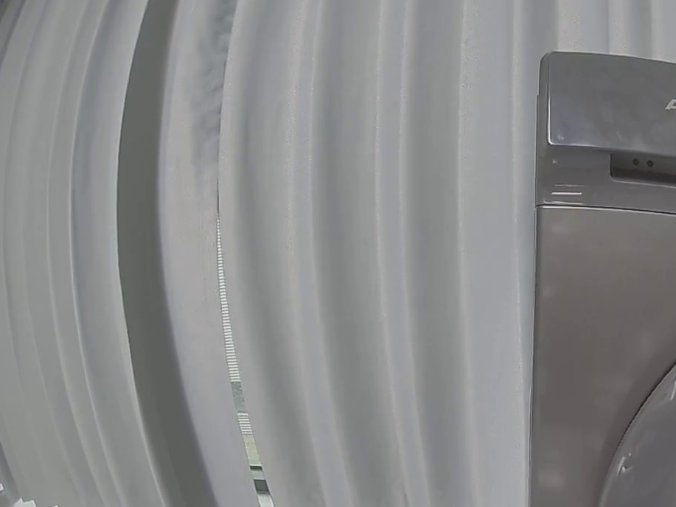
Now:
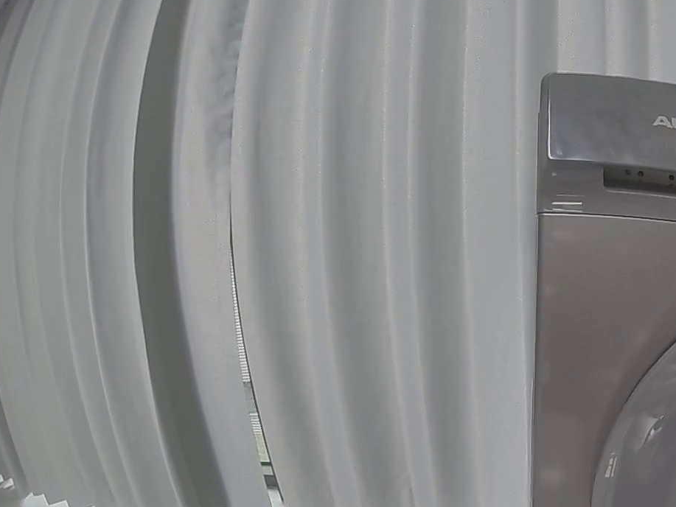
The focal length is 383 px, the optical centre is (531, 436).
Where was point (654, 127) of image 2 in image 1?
[667, 110]
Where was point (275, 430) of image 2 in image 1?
[266, 435]
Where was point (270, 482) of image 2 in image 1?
[261, 487]
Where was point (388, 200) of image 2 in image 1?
[380, 197]
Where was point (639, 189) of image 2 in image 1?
[650, 179]
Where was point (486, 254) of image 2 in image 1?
[482, 253]
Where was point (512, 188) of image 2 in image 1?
[510, 183]
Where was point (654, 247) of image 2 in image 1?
[667, 244]
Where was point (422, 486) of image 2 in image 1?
[417, 494]
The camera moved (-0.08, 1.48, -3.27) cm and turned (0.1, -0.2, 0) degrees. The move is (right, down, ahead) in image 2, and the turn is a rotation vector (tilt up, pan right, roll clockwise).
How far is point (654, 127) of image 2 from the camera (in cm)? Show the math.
Same point in image 1: (667, 110)
Lens distortion: too large to triangulate
Depth by eye ≈ 24.0 cm
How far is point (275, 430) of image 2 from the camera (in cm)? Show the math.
Same point in image 1: (266, 435)
Lens distortion: too large to triangulate
Depth by eye ≈ 85.5 cm
